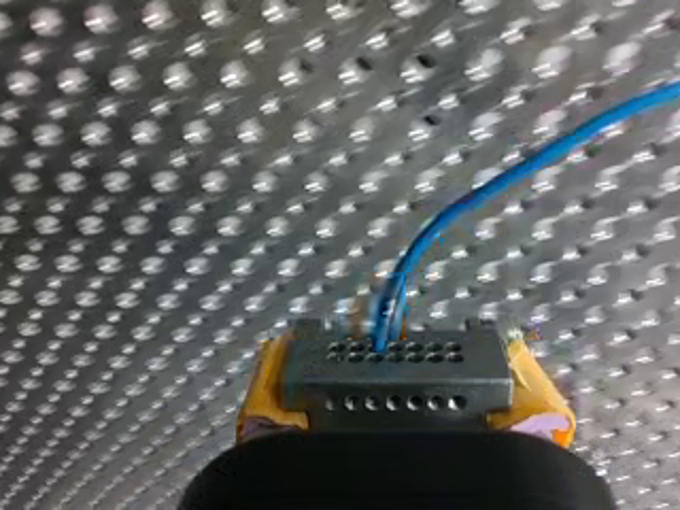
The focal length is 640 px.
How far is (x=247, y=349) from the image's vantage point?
0.966ft

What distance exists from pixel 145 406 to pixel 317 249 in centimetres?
14.9

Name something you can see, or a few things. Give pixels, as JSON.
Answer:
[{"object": "blue cable", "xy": [483, 188]}]

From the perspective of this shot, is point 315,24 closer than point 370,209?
Yes

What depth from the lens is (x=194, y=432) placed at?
0.34m

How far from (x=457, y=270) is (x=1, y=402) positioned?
27.1cm

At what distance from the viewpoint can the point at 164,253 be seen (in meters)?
0.27

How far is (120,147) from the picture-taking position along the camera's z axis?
9.54 inches

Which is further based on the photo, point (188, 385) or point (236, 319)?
point (188, 385)

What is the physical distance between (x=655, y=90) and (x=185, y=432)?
277 mm

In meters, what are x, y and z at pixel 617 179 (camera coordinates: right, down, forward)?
(0.091, -0.025, 0.206)

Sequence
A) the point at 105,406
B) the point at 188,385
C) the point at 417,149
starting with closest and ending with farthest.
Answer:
the point at 417,149, the point at 188,385, the point at 105,406

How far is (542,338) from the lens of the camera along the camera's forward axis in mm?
252

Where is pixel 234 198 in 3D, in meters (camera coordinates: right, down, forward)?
(-0.039, -0.021, 0.245)

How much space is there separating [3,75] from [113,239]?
71 mm

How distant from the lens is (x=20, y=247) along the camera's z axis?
0.29 metres

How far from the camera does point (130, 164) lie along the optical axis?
0.24 meters

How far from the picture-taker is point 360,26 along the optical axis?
19.6 cm
